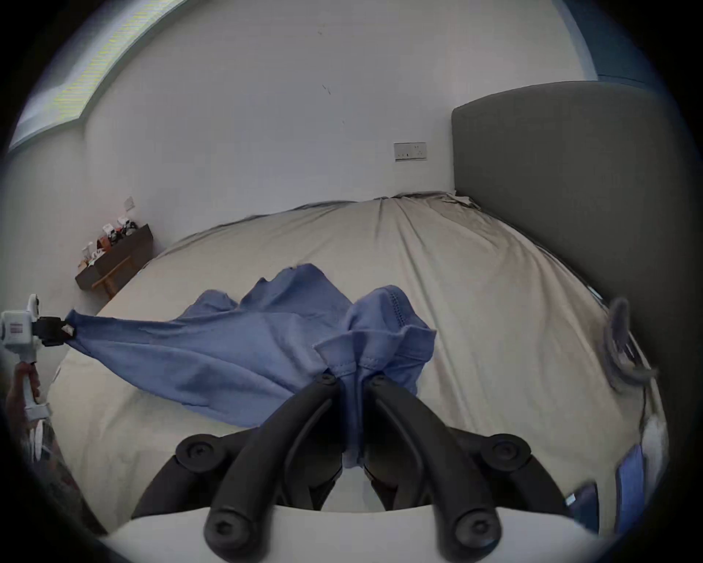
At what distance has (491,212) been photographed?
0.70 m

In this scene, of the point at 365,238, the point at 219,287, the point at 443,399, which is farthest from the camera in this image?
the point at 365,238

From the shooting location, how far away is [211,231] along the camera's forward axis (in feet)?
3.80

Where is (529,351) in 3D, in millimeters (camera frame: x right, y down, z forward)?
(270, 105, 229)

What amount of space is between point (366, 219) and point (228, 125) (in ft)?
3.34

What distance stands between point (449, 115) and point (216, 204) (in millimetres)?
1518

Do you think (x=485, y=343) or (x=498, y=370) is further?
(x=485, y=343)

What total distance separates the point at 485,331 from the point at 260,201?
4.220 feet

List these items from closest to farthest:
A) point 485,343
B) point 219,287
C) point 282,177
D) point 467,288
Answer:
point 485,343
point 467,288
point 219,287
point 282,177

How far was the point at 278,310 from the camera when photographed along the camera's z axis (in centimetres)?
35.9

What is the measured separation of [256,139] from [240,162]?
17.0cm

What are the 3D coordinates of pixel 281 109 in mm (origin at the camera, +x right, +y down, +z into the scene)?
(-374, -926, 832)

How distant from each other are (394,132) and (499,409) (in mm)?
1208

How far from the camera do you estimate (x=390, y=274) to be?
1.495 feet

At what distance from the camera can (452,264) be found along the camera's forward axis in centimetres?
45.2

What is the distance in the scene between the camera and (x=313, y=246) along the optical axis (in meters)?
0.64

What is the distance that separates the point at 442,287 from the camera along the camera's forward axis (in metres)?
0.39

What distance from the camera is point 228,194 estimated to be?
1097mm

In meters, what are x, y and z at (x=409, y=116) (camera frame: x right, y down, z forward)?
(0.311, -0.883, 0.862)

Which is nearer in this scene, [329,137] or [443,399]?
[443,399]

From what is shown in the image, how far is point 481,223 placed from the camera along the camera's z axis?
0.64 m

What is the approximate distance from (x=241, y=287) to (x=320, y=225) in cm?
43.3

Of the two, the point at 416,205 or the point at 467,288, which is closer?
the point at 467,288
